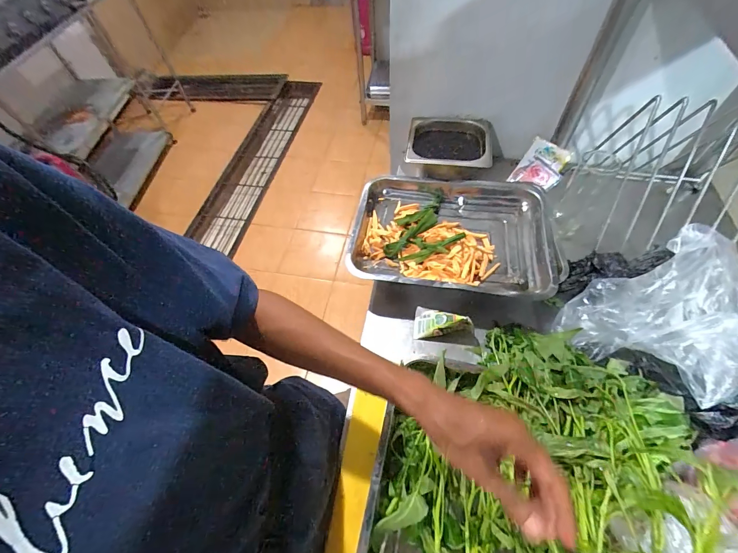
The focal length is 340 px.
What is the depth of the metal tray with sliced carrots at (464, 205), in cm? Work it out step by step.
Edges: (348, 237), (567, 263)
Real size ≈ 41.0 cm
Size in pixels = √((567 - 348)² + (263 - 237)²) = 221 px
Distance = focal length · real size / size in pixels = 340 · 41.0 / 221 = 63.1 cm
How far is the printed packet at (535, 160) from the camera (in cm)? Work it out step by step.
Edges: (538, 136), (514, 182)
Real size ≈ 11.0 cm
Size in pixels = √((538 - 514)² + (182 - 136)²) = 52 px
Distance = focal length · real size / size in pixels = 340 · 11.0 / 52 = 71.9 cm
